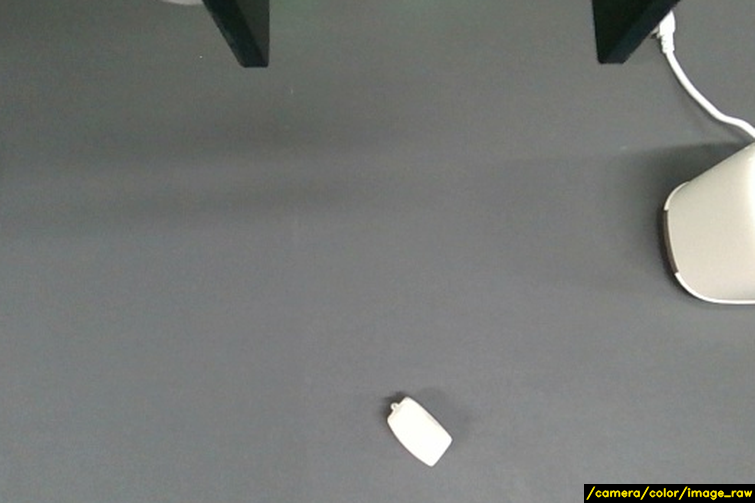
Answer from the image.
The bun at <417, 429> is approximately 40 mm in width.
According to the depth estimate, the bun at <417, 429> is 535 mm from the camera.
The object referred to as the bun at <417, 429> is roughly 68 mm long.
